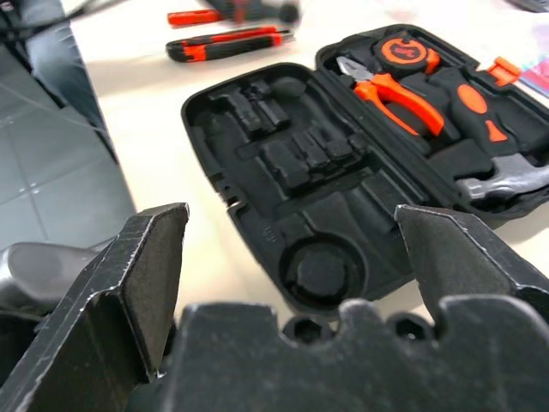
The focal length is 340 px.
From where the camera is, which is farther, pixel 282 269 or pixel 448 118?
pixel 448 118

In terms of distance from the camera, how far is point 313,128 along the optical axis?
0.306 meters

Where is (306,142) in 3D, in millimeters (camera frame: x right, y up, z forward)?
(31, 55, 294)

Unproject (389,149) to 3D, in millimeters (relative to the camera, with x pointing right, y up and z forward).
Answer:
(97, 45, 278)

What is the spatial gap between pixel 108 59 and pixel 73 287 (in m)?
0.437

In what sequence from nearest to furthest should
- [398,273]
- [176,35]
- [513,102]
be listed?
1. [398,273]
2. [513,102]
3. [176,35]

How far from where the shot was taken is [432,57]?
0.344m

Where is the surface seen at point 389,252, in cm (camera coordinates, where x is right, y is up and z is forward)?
(8.5, -3.4, 24.3)

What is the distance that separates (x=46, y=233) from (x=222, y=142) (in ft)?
3.604

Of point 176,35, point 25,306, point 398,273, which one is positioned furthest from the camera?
point 176,35

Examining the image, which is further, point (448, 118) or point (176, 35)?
point (176, 35)

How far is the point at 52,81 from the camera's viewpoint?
96.4cm

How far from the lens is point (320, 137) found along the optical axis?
0.978 ft

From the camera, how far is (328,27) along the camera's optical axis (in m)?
0.424

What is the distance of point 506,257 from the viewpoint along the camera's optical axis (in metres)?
0.063

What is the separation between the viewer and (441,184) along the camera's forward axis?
0.258m

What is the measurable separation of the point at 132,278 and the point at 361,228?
207 millimetres

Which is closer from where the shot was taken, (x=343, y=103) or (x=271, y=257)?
(x=271, y=257)

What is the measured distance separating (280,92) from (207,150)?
10.7cm

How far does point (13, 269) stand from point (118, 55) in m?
0.280

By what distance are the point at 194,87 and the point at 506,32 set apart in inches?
13.86

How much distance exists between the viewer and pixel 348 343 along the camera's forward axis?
46 mm

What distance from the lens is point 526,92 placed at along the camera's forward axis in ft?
1.058
